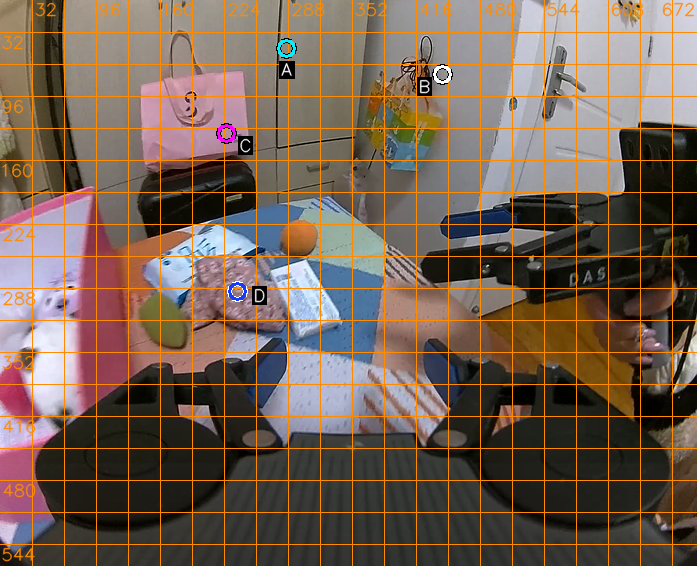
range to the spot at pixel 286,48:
87 cm
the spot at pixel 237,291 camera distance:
25 cm
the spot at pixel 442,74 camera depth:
78 cm
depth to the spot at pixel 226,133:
81 cm
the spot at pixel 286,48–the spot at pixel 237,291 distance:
98 cm
